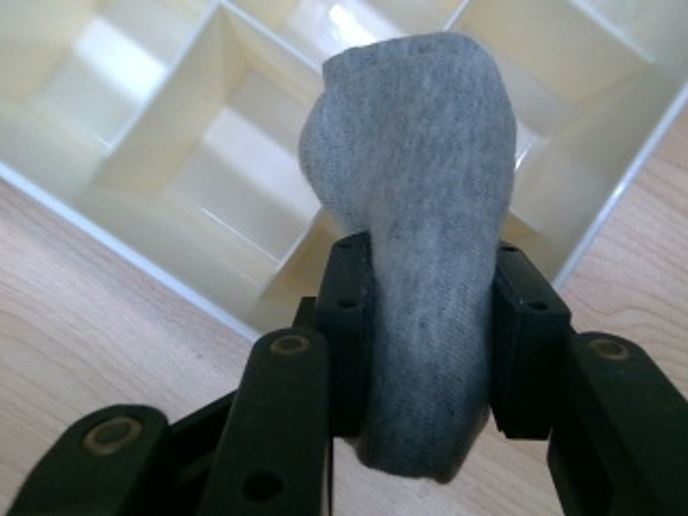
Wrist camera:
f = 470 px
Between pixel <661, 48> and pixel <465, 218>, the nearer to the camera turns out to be pixel <465, 218>.
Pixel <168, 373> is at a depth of 0.19 m.
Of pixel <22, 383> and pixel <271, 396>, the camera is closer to pixel <271, 396>.
